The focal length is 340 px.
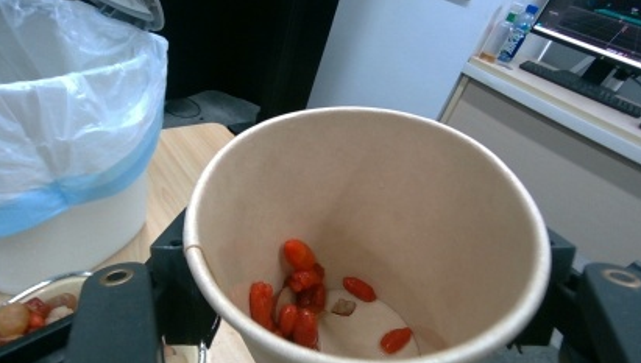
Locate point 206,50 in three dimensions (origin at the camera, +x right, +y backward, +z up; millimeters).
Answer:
(-561, -1659, 646)

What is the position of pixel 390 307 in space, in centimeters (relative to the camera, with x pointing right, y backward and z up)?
(3.0, -14.4, -5.4)

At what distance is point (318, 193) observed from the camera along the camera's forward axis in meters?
0.13

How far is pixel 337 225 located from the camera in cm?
14.1

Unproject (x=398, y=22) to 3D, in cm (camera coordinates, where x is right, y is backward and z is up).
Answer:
(33.5, -145.8, 68.4)

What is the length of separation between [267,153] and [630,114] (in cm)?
155.3

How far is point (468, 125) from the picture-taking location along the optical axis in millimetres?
1369

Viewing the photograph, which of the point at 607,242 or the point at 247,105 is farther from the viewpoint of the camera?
the point at 247,105

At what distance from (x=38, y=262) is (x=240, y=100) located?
1.74 meters

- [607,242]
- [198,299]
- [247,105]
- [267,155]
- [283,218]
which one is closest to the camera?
[198,299]

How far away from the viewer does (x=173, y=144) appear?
617 mm

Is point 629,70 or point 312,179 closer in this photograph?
point 312,179

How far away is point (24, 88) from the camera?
224mm

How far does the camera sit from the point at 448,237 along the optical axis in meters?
0.10

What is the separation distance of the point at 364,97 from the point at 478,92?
558 millimetres

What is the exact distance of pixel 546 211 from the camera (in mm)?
1225

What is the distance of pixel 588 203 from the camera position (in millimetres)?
1121

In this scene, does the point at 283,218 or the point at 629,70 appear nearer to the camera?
the point at 283,218

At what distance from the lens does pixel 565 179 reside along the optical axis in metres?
1.16

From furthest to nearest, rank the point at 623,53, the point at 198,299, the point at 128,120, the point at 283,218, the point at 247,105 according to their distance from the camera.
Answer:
the point at 247,105, the point at 623,53, the point at 128,120, the point at 283,218, the point at 198,299

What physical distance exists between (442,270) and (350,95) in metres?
1.73

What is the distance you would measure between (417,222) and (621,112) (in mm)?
1498

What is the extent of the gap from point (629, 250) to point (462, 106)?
719 mm
